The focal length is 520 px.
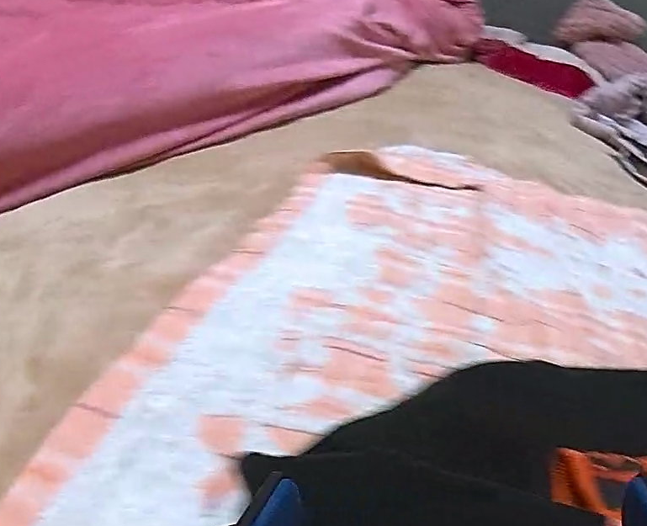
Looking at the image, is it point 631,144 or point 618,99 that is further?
point 618,99

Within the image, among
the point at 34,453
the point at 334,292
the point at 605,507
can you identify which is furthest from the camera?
the point at 334,292

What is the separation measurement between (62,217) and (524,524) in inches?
14.14

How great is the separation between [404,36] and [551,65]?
68.4 cm

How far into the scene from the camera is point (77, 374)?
8.76 inches

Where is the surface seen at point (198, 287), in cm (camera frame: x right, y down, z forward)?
(-7.1, 1.2, 28.6)

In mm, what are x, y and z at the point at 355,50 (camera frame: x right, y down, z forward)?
(32, -322, 740)

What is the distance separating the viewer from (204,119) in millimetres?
510

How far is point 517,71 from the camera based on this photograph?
4.787ft

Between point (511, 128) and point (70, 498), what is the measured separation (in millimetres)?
808

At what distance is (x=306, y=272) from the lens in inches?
12.35

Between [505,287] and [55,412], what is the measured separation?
11.12 inches

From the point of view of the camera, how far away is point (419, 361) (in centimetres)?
25.5

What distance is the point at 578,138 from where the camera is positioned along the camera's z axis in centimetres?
86.3

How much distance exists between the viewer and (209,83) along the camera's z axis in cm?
49.9

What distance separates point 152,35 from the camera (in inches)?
18.73

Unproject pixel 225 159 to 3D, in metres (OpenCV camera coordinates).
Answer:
(-0.096, -0.100, 0.488)

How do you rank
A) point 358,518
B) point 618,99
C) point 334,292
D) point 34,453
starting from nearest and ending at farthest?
point 358,518 → point 34,453 → point 334,292 → point 618,99

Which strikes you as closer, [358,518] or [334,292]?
[358,518]

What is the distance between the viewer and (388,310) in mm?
291

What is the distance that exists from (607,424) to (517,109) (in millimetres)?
898

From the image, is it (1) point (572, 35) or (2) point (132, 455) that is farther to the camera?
(1) point (572, 35)

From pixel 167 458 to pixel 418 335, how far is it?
14.7 cm
